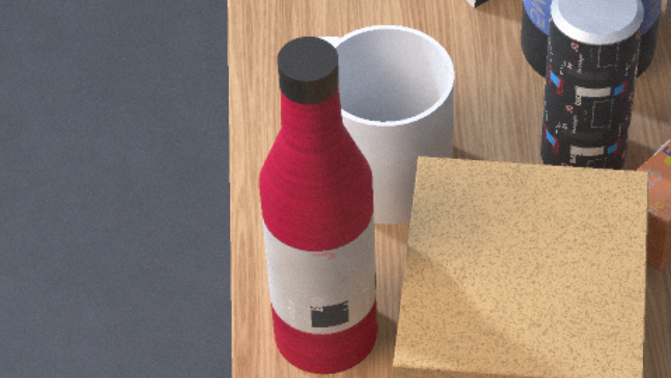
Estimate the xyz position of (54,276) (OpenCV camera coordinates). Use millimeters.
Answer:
(-325, 101, 2305)

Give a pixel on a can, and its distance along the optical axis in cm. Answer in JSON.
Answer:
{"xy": [591, 73], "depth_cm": 113.2}

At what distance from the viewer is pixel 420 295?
3.501ft

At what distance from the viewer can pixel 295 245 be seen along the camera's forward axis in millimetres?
1045

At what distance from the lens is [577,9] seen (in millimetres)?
1125

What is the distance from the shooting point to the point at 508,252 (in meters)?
1.084

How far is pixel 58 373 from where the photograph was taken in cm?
221.9

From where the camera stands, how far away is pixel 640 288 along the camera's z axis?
106.5 centimetres

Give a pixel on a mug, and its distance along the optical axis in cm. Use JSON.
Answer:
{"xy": [392, 92], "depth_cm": 122.3}

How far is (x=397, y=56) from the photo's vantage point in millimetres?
1198

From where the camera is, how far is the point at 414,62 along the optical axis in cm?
119.7

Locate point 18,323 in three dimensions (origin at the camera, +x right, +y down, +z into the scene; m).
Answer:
(-0.359, 0.153, 2.264)
